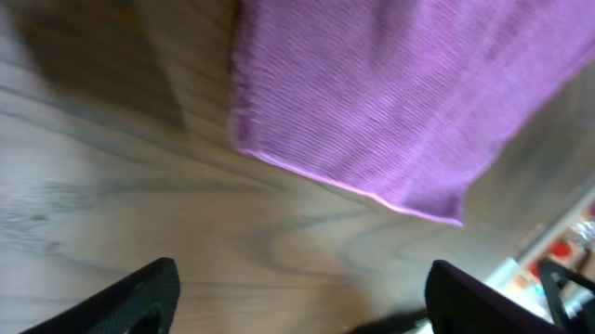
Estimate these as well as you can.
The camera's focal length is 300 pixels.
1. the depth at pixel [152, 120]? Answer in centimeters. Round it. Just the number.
11
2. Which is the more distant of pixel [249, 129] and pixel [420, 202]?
pixel [420, 202]
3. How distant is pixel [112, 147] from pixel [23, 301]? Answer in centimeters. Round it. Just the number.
8
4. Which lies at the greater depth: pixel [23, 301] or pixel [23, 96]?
pixel [23, 301]
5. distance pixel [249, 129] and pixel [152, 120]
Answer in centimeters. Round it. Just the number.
4
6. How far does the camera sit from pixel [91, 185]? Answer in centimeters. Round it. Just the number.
11
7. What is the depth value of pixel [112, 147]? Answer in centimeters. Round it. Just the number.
11
